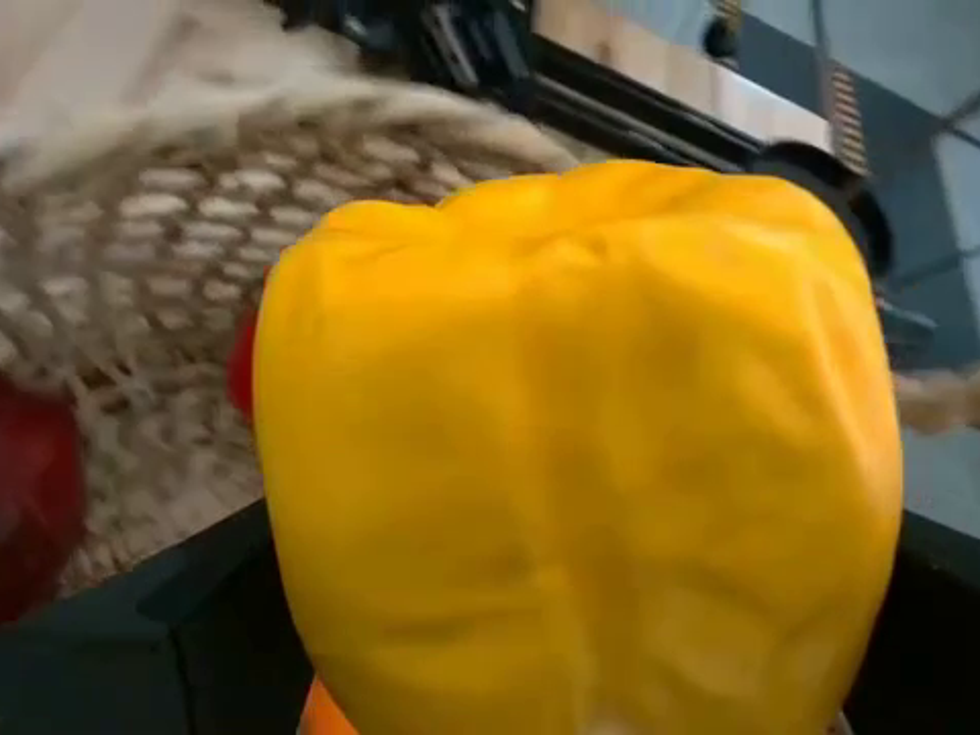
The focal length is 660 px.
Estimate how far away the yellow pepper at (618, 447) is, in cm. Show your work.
Actual span ≈ 6.7 cm
Edges: (256, 447), (901, 447)
Apparent span = 901 - 256 = 645 px
Depth = focal length × actual span / apparent span = 660 × 6.7 / 645 = 6.9 cm
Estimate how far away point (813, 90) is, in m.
2.39
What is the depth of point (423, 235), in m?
0.07
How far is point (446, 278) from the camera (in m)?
0.07
